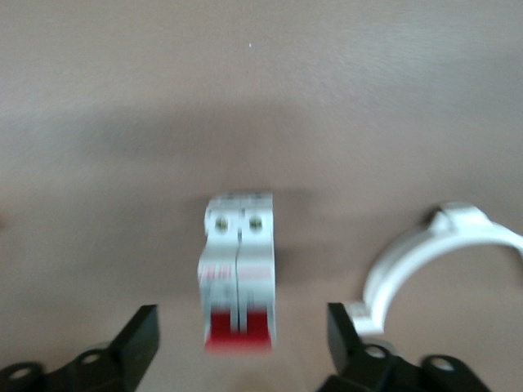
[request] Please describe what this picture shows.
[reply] The picture shows a white circuit breaker with red switches on a plain greyish-beige surface, with a white curved object to its right and two black gripper fingers at the lower edge.
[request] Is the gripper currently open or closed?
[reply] The gripper is open.
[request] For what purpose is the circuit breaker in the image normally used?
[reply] It is normally used to protect an electrical circuit by interrupting the current during an overload or short circuit.
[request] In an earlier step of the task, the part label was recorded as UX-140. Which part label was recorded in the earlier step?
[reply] UX-140
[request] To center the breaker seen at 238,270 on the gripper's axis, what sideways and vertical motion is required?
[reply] left 1 millimetre and up 27 millimetres
